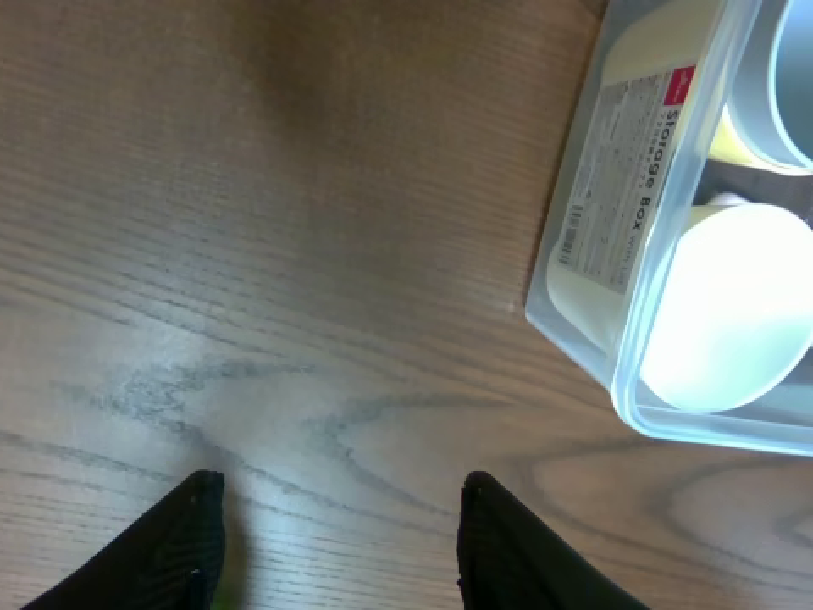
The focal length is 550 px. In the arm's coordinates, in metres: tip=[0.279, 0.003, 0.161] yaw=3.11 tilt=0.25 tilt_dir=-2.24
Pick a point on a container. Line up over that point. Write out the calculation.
Container: pixel (639, 171)
Going straight down, the gripper lands at: (274, 291)
Offset right in the picture ≈ 0.126 m
Offset up in the picture ≈ 0.057 m
Picture right, in the arm's axes = (cos(yaw), sin(yaw)) = (cos(3.11), sin(3.11)) = (-1.000, 0.032)
Picture up, in the arm's axes = (-sin(yaw), cos(yaw)) = (-0.032, -1.000)
Move = offset right × picture right + offset up × picture up = 0.126 × (-1.000, 0.032) + 0.057 × (-0.032, -1.000) = (-0.128, -0.053) m
Target = tip + move = (0.279, 0.003) + (-0.128, -0.053) = (0.151, -0.050) m
Length of the move = √((-0.128)² + (-0.053)²) = 0.139 m
Lined up to begin with (within 0.02 m)? 0.139 ≥ 0.02, so no
